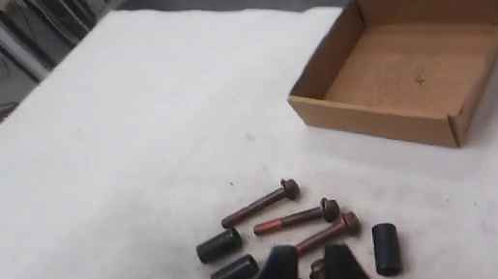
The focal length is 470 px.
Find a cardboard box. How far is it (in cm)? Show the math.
Location: (400, 68)
Edges: (321, 43), (492, 67)
Apparent size = √((492 − 321)² + (67 − 43)²) = 173 px
Physical size ≈ 16.5 cm
Depth = focal length × physical size ÷ apparent size = 470 × 16.5 ÷ 173 = 44.8 cm
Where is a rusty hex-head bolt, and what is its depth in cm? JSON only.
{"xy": [346, 225], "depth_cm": 35.3}
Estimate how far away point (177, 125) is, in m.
0.538
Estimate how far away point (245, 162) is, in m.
0.456
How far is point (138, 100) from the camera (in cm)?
60.4
